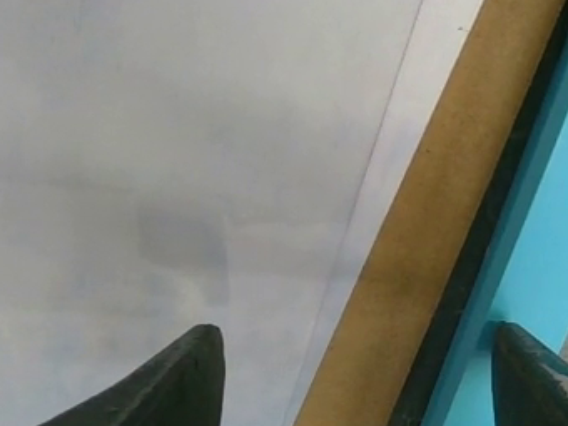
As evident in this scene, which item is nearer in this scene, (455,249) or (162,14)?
(162,14)

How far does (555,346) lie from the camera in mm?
145

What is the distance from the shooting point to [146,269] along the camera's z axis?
0.159 m

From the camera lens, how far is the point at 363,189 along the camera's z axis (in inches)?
5.94

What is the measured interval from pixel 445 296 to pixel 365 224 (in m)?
0.028

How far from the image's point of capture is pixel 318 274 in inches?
6.33

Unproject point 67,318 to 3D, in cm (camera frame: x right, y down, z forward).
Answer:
(-4.7, 2.3, 16.4)

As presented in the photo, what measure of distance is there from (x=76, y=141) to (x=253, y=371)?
6.7 cm

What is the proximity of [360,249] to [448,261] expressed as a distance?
0.021 metres

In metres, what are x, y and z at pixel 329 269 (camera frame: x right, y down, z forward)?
(0.011, 0.013, 0.160)

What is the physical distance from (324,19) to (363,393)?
0.092 metres

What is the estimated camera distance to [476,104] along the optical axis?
14.2 centimetres

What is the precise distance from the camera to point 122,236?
15.5cm

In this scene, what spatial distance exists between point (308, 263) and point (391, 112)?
0.126 feet

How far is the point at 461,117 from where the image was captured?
5.67 inches

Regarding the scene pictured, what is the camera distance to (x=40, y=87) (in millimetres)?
139

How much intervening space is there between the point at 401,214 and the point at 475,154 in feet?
0.066

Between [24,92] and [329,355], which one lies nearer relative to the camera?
[24,92]

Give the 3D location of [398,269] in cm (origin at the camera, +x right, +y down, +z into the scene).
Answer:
(2.6, 1.3, 16.0)

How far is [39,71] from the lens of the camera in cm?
13.8
